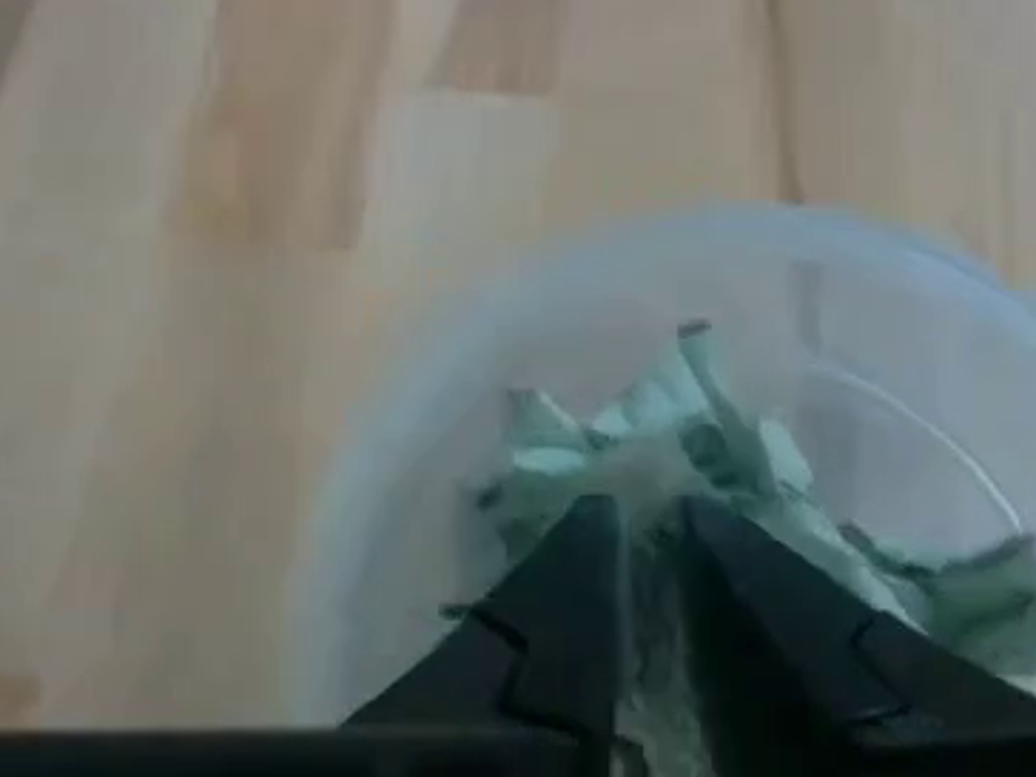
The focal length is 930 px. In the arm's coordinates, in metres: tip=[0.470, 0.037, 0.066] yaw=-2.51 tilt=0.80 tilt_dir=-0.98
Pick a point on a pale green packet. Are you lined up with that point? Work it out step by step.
Pale green packet: pixel (656, 718)
Going straight down, the gripper lands at: (620, 654)
Error right in the image ≈ -0.002 m
Error up in the image ≈ -0.018 m
Image right, in the arm's axes = (cos(yaw), sin(yaw)) = (cos(-2.51), sin(-2.51)) = (-0.807, -0.590)
Image up, in the arm's axes = (-sin(yaw), cos(yaw)) = (0.590, -0.807)
Move = error right × image right + error up × image up = -0.002 × (-0.807, -0.590) + (-0.018) × (0.590, -0.807) = (-0.009, 0.016) m
New position = tip + move = (0.470, 0.037) + (-0.009, 0.016) = (0.461, 0.053) m
Length of the move = √((-0.009)² + 0.016²) = 0.018 m
Lined up (within 0.02 m)? 0.018 < 0.02, so yes
